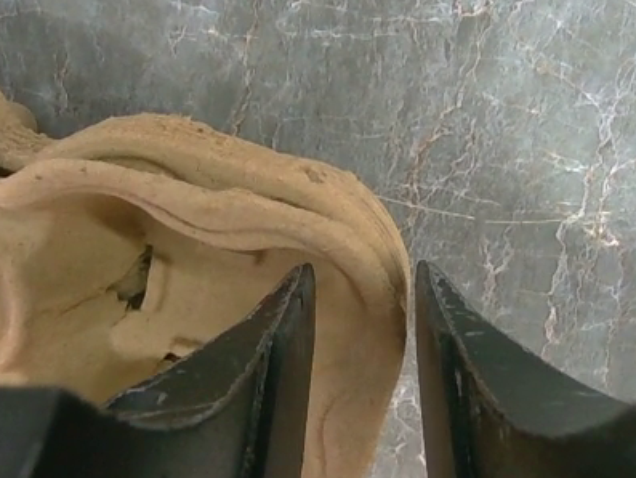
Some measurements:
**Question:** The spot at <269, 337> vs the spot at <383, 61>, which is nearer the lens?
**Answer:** the spot at <269, 337>

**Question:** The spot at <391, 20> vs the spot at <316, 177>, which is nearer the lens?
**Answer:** the spot at <316, 177>

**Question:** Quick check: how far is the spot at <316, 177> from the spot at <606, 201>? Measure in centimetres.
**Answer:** 10.5 centimeters

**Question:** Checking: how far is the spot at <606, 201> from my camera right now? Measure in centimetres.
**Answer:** 19.5 centimeters

